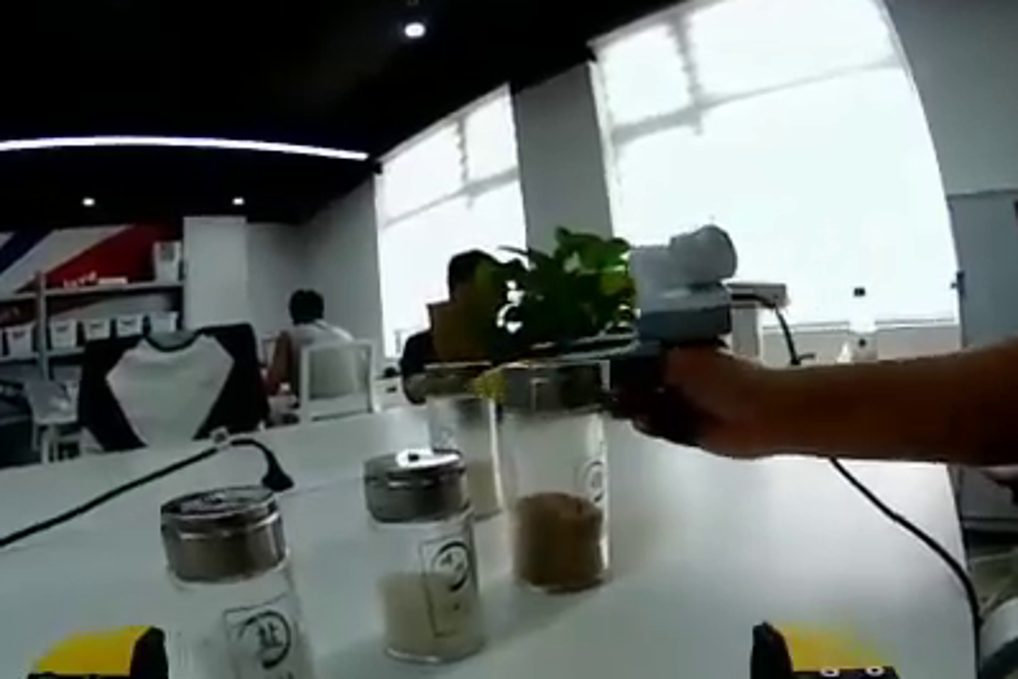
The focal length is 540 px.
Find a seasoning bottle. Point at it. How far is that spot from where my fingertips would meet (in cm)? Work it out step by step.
Where the fingertips would meet: at (454, 605), depth ≈ 12.4 cm
Seasoning bottle: at (414, 488), depth ≈ 20.6 cm
Ahead = object depth − fingertip depth = 20.6 − 12.4 = 8.2 cm
Right of the fingertips ≈ -1.7 cm
Down from the fingertips ≈ -1.6 cm
Total distance = √(ahead² + right² + down²) = √(8.2² + (-1.7)² + (-1.6)²) = 8.5 cm
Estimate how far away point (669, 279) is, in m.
0.32
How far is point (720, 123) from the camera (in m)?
2.15
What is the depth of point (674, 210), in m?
2.44
